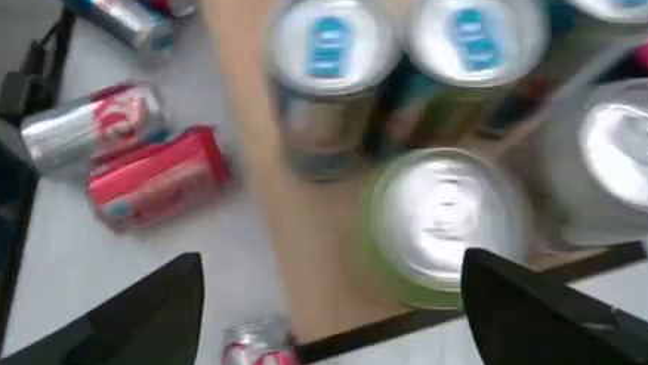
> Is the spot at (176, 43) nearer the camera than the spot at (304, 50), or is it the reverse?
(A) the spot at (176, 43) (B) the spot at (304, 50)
(B)
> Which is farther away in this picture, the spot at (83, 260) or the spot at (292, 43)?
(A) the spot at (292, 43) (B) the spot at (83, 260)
(B)
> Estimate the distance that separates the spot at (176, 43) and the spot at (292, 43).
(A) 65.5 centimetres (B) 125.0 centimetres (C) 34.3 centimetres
(C)
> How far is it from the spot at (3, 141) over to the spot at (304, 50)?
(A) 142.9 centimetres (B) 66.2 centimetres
(A)
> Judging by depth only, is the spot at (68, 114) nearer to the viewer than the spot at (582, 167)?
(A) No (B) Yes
(A)
